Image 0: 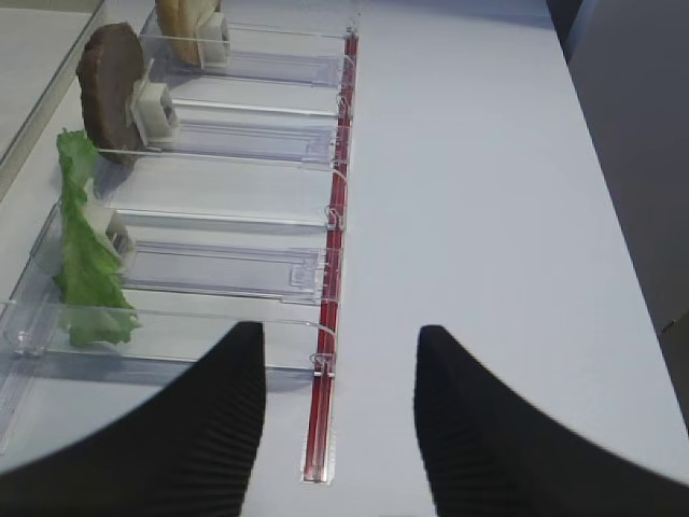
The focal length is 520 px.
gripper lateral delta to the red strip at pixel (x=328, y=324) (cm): left by 1.0
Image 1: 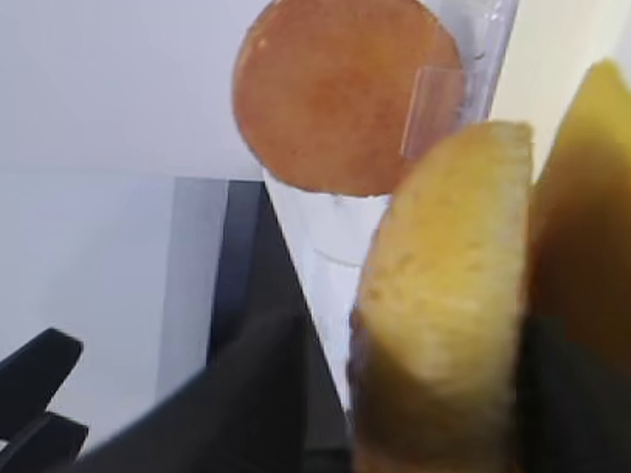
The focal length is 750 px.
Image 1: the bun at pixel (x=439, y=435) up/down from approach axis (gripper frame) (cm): down by 0.4
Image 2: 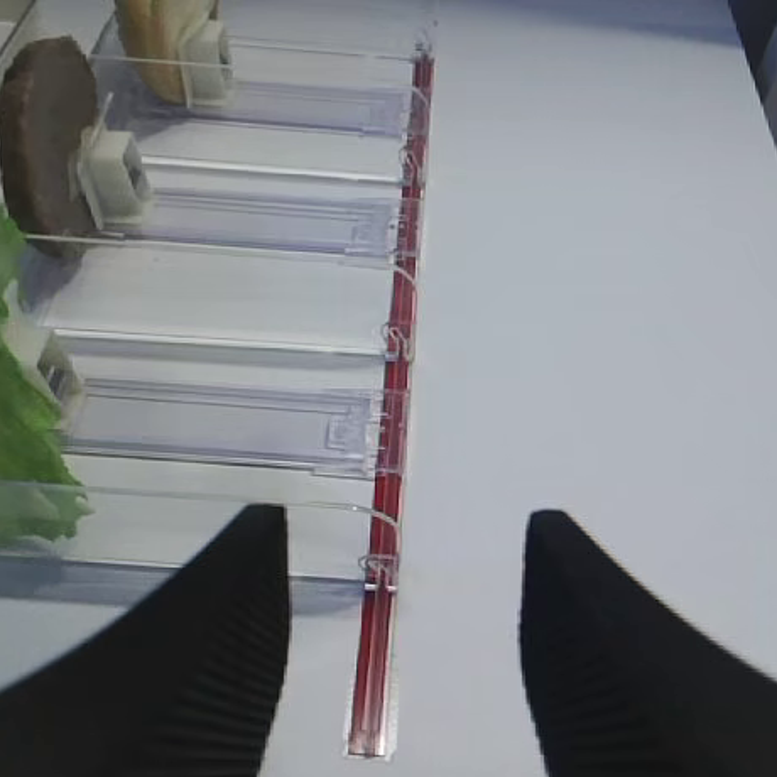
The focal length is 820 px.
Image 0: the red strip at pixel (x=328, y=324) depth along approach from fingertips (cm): 17.2
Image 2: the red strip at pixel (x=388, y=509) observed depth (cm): 31.8
